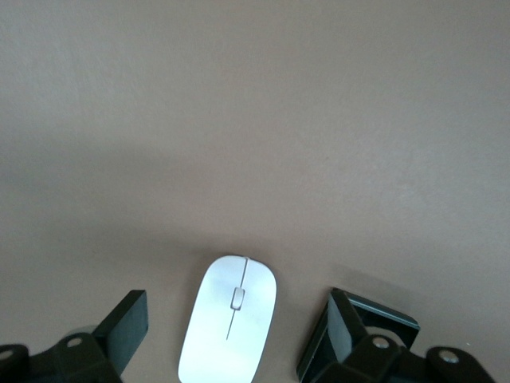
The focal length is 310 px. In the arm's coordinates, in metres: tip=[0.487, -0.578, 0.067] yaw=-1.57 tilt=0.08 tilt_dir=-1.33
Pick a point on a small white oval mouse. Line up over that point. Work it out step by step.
Small white oval mouse: pixel (229, 317)
Where the gripper would land: (237, 279)
Offset right in the image ~ -0.007 m
Offset up in the image ~ -0.026 m
Image right, in the arm's axes = (cos(yaw), sin(yaw)) = (cos(-1.57), sin(-1.57)) = (0.001, -1.000)
Image up, in the arm's axes = (-sin(yaw), cos(yaw)) = (1.000, 0.001)
Move = offset right * image right + offset up * image up = -0.007 * (0.001, -1.000) + (-0.026) * (1.000, 0.001) = (-0.026, 0.007) m
New position = tip + move = (0.487, -0.578) + (-0.026, 0.007) = (0.461, -0.571) m
Length of the move = sqrt((-0.026)**2 + 0.007**2) = 0.027 m
Lined up before moving (within 0.02 m)? 0.027 >= 0.02, so no
